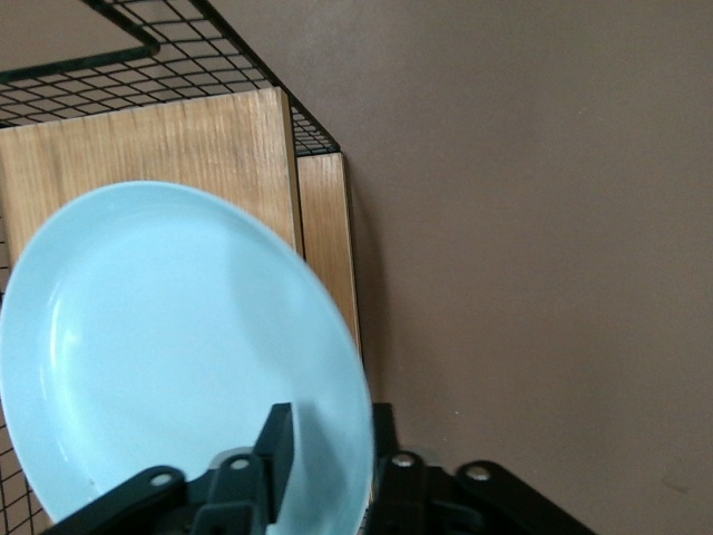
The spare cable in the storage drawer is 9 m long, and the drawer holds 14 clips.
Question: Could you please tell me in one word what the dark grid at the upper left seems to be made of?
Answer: Metal

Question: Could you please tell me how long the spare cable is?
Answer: 9 m

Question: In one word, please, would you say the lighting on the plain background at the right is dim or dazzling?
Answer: Dim

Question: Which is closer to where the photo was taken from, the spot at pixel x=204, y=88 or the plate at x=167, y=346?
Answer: The plate at x=167, y=346.

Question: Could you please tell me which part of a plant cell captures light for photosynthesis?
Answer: The chloroplast

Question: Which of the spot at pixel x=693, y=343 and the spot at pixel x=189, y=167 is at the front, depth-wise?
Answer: The spot at pixel x=189, y=167.

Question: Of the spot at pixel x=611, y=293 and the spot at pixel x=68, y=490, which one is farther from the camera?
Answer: The spot at pixel x=611, y=293.

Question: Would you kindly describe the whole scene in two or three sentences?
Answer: A black gripper is at the bottom of the view, with a shiny light blue plate between its jaws. Behind the plate are tan wooden boards and a black wire mesh frame. The rest of the background is a plain brownish-grey surface.

